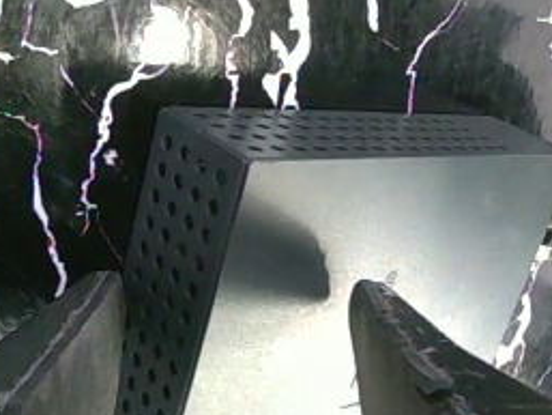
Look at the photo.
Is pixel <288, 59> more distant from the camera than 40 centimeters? nope
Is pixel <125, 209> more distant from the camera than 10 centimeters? yep
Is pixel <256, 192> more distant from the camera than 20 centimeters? nope
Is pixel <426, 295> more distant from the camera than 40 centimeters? nope
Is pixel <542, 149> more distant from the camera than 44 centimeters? nope
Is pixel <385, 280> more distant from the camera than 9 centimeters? yep
